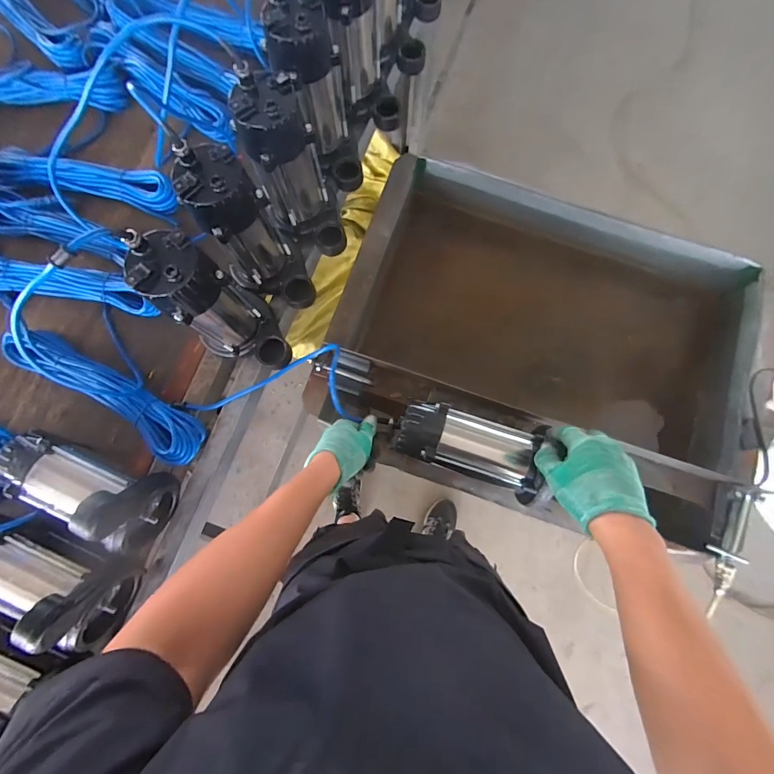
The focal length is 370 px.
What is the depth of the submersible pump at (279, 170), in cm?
57.1
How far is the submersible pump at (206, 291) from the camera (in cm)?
53.6
